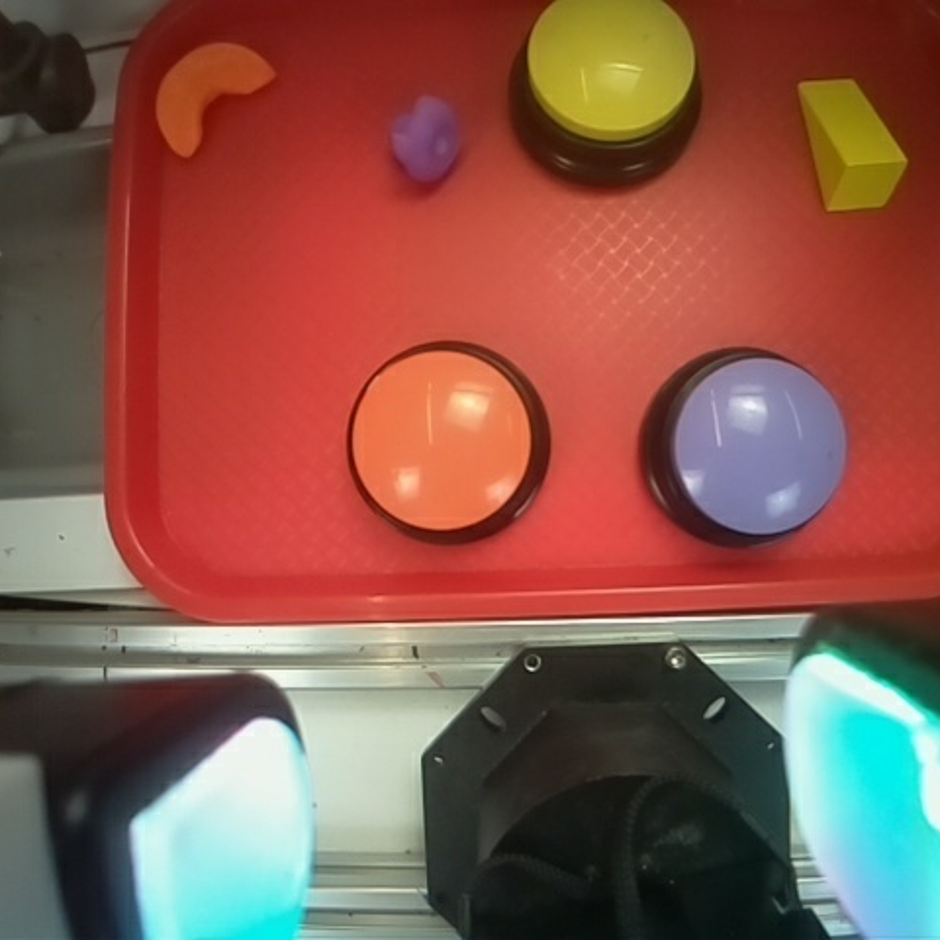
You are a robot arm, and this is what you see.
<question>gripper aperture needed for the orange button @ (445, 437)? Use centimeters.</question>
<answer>around 7.8 cm</answer>
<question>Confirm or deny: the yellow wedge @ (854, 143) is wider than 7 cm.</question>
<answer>no</answer>
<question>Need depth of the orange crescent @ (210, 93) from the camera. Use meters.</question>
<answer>around 0.281 m</answer>
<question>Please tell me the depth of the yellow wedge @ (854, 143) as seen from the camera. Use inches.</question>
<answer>around 10.7 in</answer>
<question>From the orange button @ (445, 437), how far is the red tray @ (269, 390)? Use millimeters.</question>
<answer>around 92 mm</answer>
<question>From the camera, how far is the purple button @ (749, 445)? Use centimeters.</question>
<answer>around 25.2 cm</answer>
